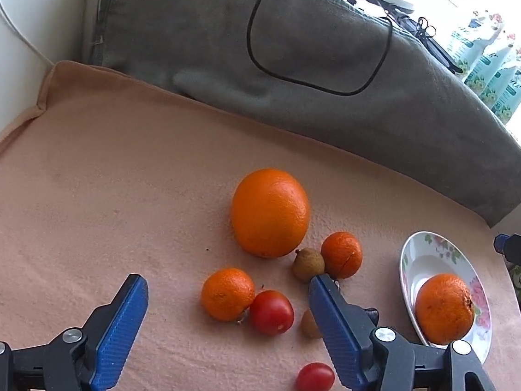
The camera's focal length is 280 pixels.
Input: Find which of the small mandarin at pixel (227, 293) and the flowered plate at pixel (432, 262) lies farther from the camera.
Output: the flowered plate
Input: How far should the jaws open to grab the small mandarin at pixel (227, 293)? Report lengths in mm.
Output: 33 millimeters
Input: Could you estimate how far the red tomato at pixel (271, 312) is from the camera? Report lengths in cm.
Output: 17.7 centimeters
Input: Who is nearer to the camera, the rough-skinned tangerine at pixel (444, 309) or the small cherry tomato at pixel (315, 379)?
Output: the small cherry tomato
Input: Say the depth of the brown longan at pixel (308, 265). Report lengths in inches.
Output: 8.5 inches
